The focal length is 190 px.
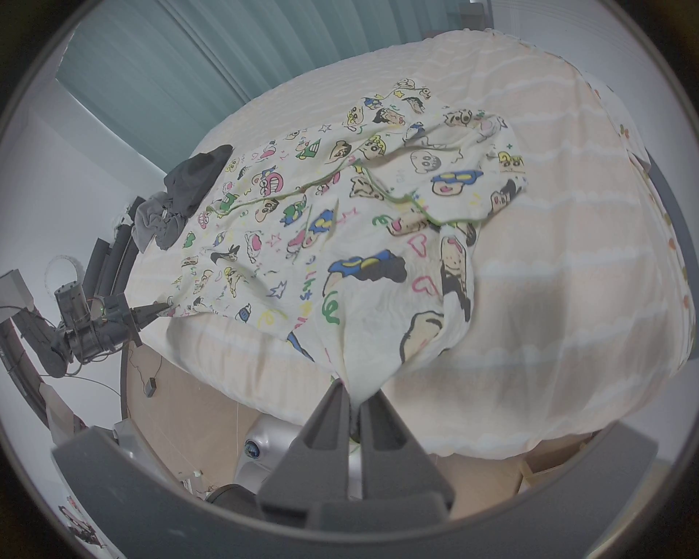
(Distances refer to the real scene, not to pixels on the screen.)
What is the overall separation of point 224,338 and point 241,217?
0.202m

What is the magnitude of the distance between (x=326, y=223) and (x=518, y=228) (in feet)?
0.684

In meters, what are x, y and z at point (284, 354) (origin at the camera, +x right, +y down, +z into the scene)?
(-0.071, 0.082, 0.194)

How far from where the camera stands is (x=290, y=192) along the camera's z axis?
27.1cm

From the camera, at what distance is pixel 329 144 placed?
0.843 feet

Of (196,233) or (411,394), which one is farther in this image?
(196,233)

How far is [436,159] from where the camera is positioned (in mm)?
207

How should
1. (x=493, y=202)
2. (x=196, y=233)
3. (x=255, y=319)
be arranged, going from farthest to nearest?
(x=196, y=233), (x=255, y=319), (x=493, y=202)

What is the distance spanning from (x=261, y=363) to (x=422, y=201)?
9.96 inches

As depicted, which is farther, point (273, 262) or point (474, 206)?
point (273, 262)

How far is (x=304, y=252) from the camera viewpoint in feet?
0.716

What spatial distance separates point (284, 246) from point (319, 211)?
2.52 inches

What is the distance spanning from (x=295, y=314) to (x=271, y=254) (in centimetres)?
10.0

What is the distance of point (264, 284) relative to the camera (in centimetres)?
22.4

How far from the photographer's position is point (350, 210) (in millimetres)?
207

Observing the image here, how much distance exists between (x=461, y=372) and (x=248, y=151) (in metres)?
0.662

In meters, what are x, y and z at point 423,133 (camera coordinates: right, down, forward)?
(0.100, -0.197, 0.204)

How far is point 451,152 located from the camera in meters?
0.199

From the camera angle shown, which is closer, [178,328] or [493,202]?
[493,202]

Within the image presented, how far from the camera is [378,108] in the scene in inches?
10.33

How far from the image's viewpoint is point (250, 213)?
28.9 cm

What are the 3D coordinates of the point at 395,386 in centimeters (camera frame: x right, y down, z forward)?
(4.0, 9.3, 14.8)

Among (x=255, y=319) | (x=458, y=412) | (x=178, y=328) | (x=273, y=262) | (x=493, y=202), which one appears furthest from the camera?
(x=178, y=328)
